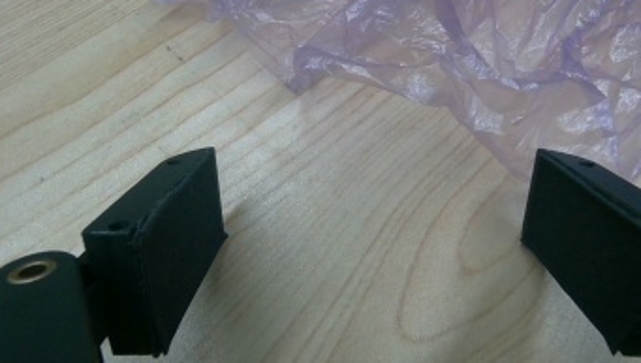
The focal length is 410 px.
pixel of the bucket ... not in frame
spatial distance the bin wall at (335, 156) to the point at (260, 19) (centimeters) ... no bin wall visible
